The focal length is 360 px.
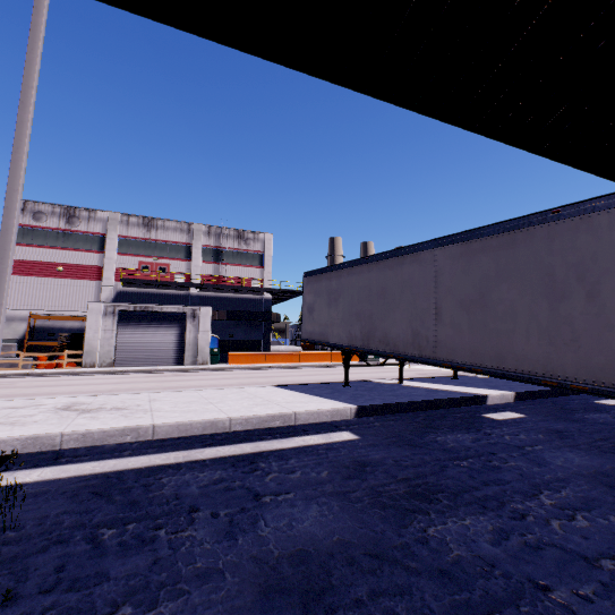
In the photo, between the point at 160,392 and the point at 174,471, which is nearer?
the point at 174,471

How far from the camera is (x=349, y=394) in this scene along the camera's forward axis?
31.9ft

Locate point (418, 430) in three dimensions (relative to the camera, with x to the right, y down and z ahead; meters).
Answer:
(2.37, 2.61, 7.76)

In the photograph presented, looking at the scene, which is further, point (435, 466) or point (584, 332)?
point (435, 466)

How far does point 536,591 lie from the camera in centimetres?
306

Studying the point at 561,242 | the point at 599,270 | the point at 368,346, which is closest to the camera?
the point at 599,270

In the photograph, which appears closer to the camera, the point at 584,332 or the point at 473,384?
the point at 584,332

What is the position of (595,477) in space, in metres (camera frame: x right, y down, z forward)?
(4.30, 2.53, 5.39)

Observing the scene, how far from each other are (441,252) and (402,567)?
611 centimetres

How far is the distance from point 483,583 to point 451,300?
17.3ft

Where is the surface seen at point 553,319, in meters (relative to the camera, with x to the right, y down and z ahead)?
(3.89, 0.19, 5.59)

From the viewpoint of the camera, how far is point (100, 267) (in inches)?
1406

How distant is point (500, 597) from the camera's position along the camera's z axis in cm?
300

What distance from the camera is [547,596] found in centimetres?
301

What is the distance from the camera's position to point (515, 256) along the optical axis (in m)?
6.20

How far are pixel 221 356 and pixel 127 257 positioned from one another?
541 inches

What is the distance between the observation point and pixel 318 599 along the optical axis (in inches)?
118

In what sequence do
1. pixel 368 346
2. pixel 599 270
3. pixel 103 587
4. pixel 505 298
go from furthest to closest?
1. pixel 368 346
2. pixel 505 298
3. pixel 599 270
4. pixel 103 587

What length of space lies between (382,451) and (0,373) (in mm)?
24626

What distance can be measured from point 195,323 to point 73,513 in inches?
1085

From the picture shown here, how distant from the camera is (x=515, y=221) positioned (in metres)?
6.25

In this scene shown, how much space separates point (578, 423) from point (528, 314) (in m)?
4.61

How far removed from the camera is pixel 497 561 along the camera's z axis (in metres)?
3.46
